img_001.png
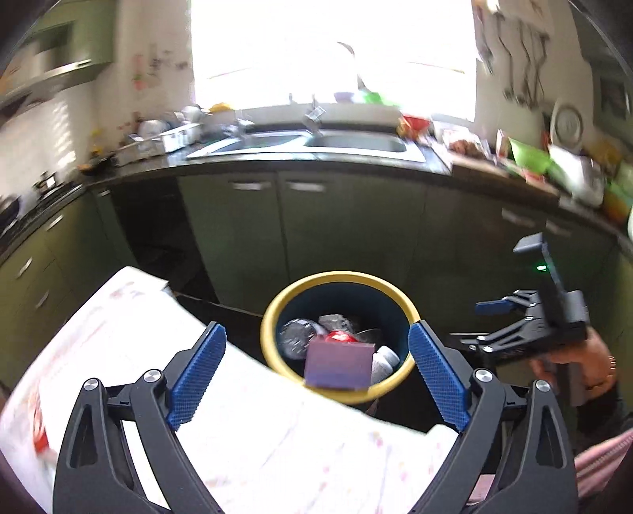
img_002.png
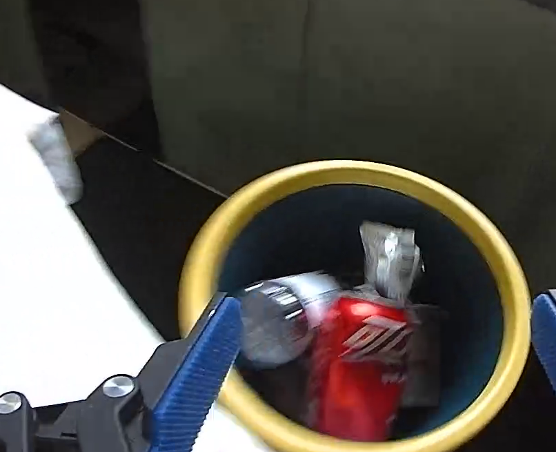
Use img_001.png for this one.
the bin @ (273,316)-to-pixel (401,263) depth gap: 34.8 cm
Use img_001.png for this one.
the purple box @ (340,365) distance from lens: 25.6 cm
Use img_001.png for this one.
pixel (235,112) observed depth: 103.1 cm
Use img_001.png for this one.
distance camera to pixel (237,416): 19.2 cm
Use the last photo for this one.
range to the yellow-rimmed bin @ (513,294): 25.8 cm
